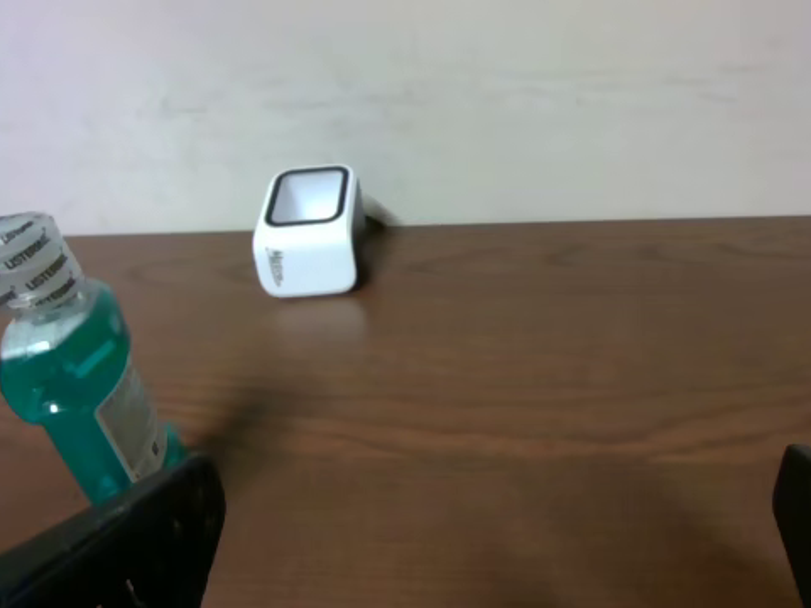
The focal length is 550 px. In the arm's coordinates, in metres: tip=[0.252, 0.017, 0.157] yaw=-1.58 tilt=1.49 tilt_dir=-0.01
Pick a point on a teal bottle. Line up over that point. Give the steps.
Teal bottle: pixel (73, 390)
Going straight down, the gripper lands: below the image
Gap right in the image ≈ -0.201 m
Gap up in the image ≈ 0.135 m
Image right, in the arm's axes = (cos(yaw), sin(yaw)) = (cos(-1.58), sin(-1.58)) = (-0.009, -1.000)
Image up, in the arm's axes = (-sin(yaw), cos(yaw)) = (1.000, -0.009)
Move = gap right × image right + gap up × image up = -0.201 × (-0.009, -1.000) + 0.135 × (1.000, -0.009) = (0.137, 0.200) m
New position = tip + move = (0.252, 0.017) + (0.137, 0.200) = (0.389, 0.217) m
Distance to move = √(0.137² + 0.200²) = 0.242 m
Lined up before the move (within 0.02 m)? 0.242 ≥ 0.02, so no
